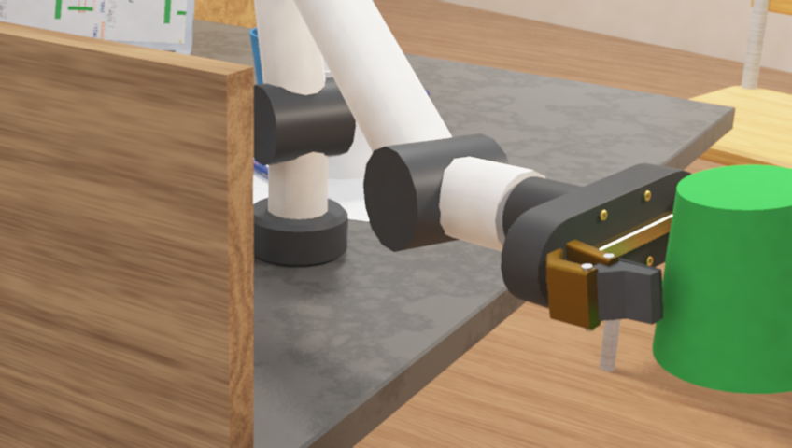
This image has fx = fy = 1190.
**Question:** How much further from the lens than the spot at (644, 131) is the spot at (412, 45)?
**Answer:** Roughly 3352 mm

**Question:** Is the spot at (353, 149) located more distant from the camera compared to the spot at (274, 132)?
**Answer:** Yes

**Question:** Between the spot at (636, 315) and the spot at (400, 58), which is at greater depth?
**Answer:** The spot at (400, 58)

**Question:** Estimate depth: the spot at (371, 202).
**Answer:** Roughly 698 mm

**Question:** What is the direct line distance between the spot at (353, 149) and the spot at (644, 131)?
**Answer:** Roughly 386 mm

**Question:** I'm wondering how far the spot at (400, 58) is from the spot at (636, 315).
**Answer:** Roughly 280 mm

